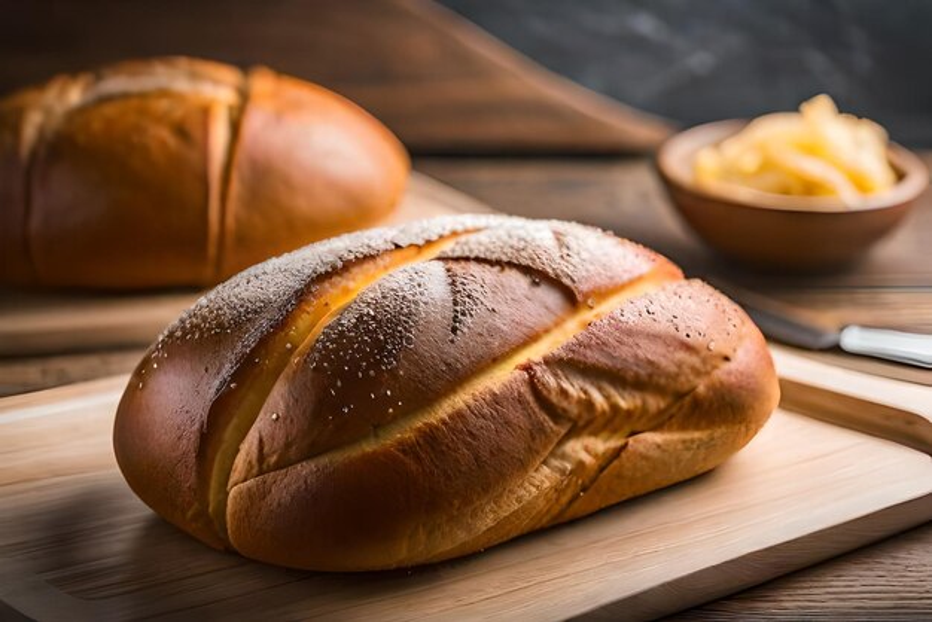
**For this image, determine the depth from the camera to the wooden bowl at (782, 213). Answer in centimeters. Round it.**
About 94 centimeters

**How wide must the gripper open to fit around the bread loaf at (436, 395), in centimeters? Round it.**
About 11 centimeters

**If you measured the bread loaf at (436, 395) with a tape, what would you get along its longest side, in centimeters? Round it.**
About 22 centimeters

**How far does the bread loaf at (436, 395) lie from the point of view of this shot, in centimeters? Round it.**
About 67 centimeters

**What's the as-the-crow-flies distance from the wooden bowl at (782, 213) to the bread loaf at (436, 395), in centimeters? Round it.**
About 32 centimeters

